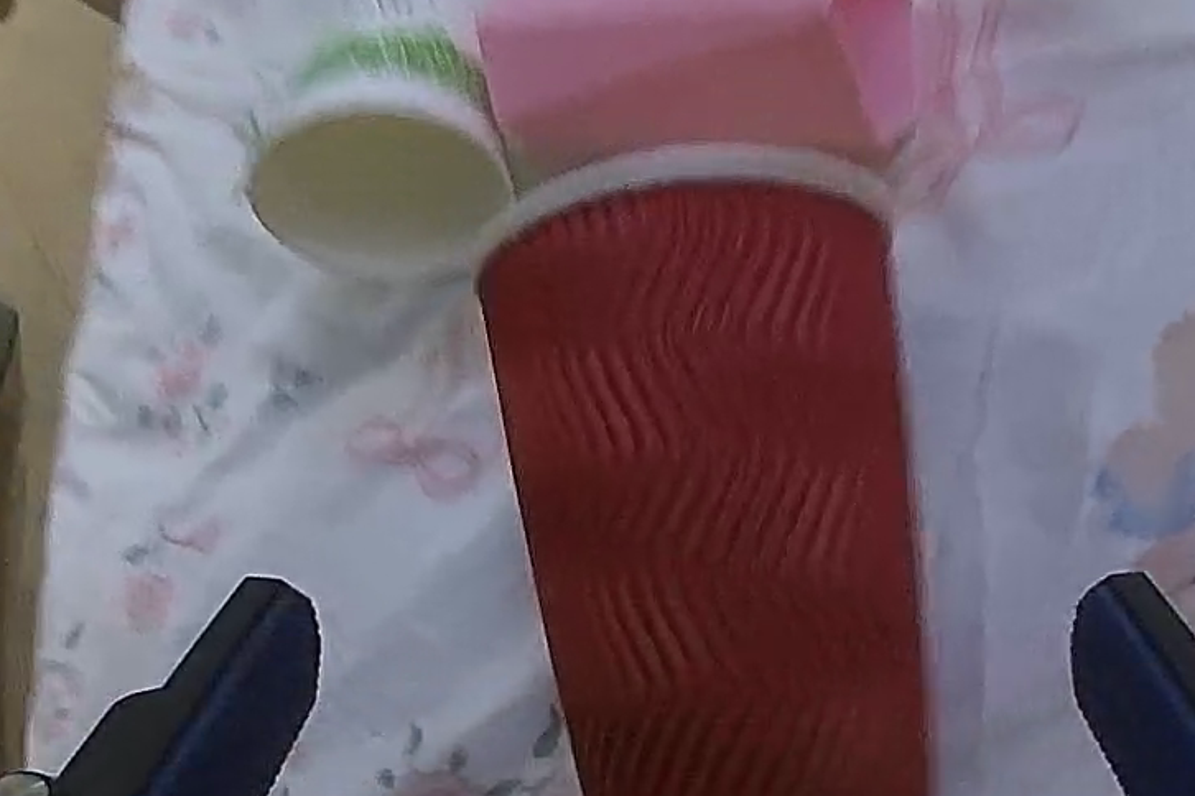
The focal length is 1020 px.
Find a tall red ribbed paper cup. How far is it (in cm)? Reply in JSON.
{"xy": [693, 324], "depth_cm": 16.3}
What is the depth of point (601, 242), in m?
0.169
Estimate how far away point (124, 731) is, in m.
0.076
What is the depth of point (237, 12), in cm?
37.4
